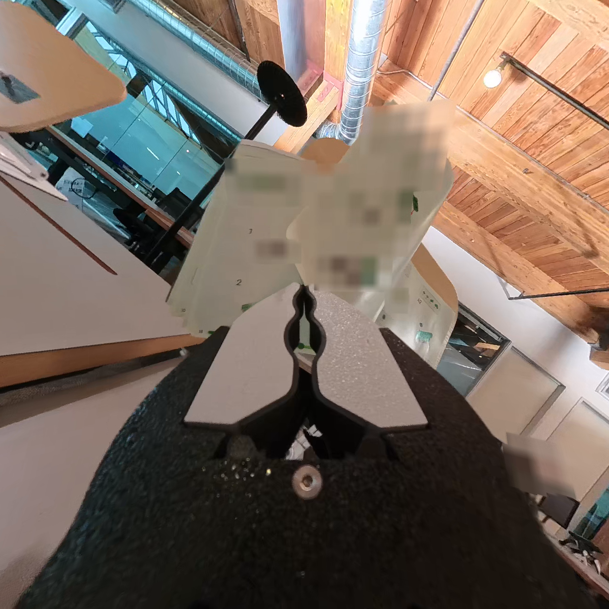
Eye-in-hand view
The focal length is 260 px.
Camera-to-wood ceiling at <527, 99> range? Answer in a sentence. The wood ceiling at <527, 99> has a depth from the camera of 216 cm.
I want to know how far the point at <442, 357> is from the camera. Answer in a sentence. The scene depth at the point at <442, 357> is 387 cm.
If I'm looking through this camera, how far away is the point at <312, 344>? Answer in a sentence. Along the camera's viewing axis, the point at <312, 344> is 11 cm out.
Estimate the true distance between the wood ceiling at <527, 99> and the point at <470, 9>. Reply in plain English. Straight-line distance, the wood ceiling at <527, 99> to the point at <470, 9>: 83 cm.
